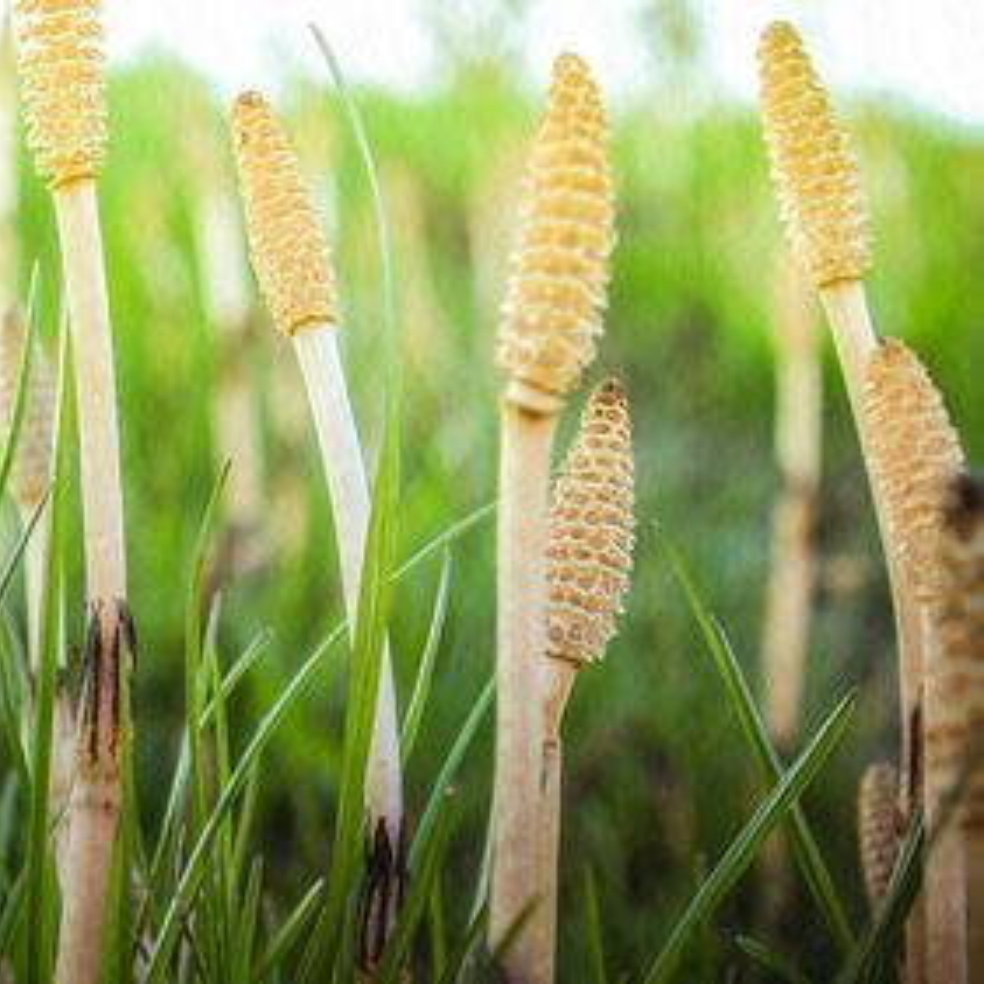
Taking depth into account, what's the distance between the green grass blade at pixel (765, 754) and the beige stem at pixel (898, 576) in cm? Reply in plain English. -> Roughly 2.5 cm in a straight line.
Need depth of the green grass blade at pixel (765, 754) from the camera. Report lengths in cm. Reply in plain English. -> Somewhere near 29.6 cm.
